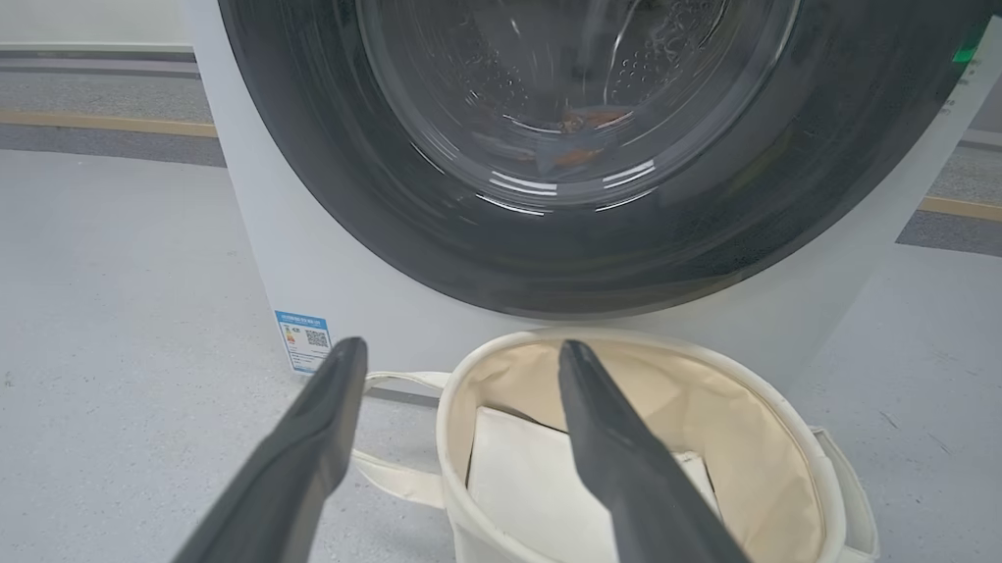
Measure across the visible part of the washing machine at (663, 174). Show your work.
Physical size: about 59.3 cm
Endpoints: (230, 174), (936, 174)
Apparent size = 936 - 230 = 706 px
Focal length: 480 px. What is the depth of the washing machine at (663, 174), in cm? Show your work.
Depth = focal length * physical size / apparent size = 480 * 59.3 / 706 = 40.3 cm
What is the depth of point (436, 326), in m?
0.550
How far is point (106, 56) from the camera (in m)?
1.483
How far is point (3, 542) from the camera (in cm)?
51.9
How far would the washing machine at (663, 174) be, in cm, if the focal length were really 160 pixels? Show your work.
Depth = focal length * physical size / apparent size = 160 * 59.3 / 706 = 13.4 cm
